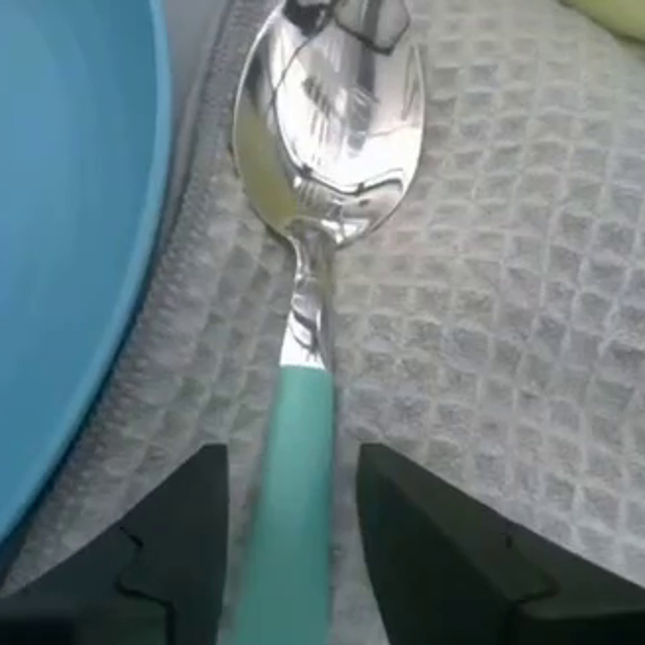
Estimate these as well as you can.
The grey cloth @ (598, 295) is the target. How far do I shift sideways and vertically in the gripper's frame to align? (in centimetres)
6.0 centimetres to the right, 2.4 centimetres up
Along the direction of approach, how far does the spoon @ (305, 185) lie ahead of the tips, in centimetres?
3.9 centimetres
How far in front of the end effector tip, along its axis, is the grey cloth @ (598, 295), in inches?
0.9 inches
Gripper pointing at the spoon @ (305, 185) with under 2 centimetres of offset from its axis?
No
